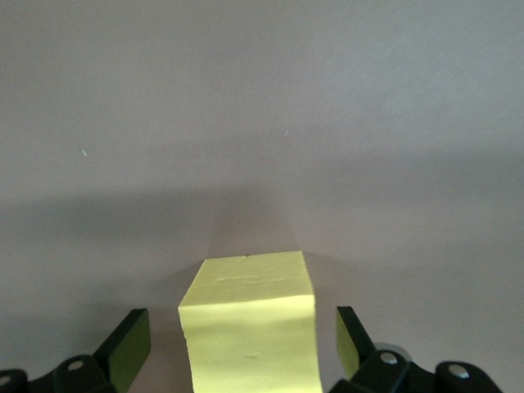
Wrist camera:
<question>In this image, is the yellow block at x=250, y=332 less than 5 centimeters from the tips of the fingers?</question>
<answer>yes</answer>
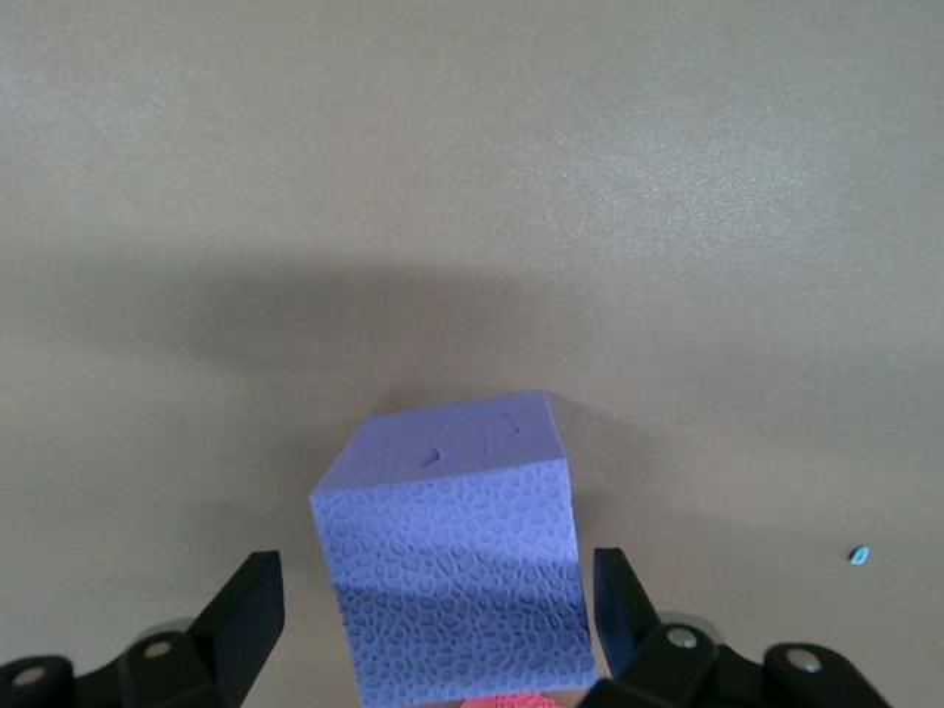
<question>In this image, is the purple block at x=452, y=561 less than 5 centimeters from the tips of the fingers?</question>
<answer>yes</answer>
